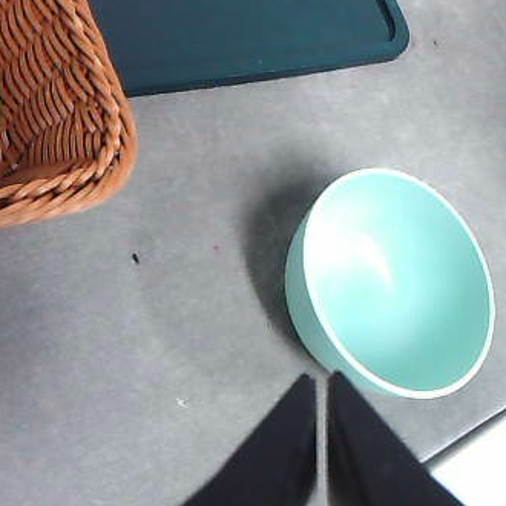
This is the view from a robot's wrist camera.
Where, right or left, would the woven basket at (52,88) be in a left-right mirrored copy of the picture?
right

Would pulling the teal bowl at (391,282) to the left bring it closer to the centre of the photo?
yes

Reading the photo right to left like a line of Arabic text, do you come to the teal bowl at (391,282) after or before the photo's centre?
before

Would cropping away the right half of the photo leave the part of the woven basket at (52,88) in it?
yes

